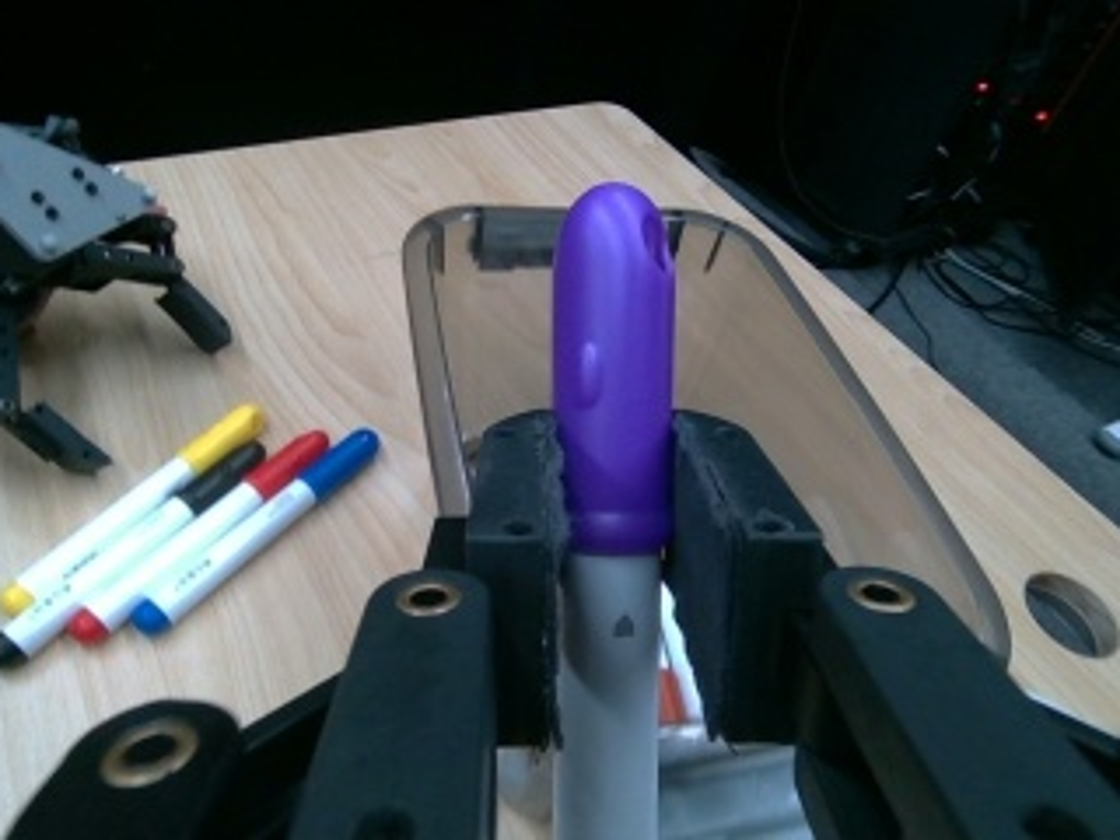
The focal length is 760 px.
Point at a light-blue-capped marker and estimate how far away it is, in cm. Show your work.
Position in the image: (197, 579)
Endpoints: (137, 627), (372, 434)
Apparent size = √((372 - 137)² + (627 - 434)²) = 304 px
Actual size ≈ 13.2 cm
Depth = focal length · actual size / apparent size = 760 · 13.2 / 304 = 33.0 cm
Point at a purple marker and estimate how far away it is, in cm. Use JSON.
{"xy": [614, 260], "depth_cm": 10.4}
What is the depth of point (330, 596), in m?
0.334
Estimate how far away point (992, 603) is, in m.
0.229
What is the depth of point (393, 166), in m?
0.574
